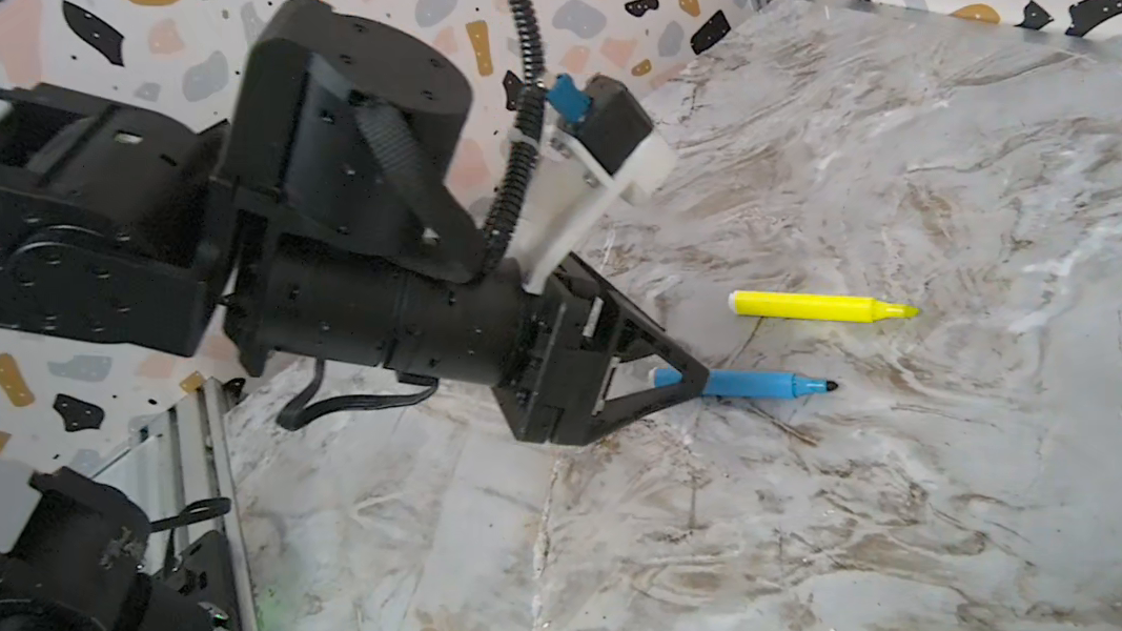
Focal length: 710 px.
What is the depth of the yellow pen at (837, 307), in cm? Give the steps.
Actual size ≈ 12.0 cm
Opposite edges: (731, 302), (920, 312)
Apparent size = √((920 - 731)² + (312 - 302)²) = 189 px
Distance from the camera = focal length · actual size / apparent size = 710 · 12.0 / 189 = 45.1 cm
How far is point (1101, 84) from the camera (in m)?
0.51
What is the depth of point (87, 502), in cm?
38.3
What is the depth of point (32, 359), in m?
0.61
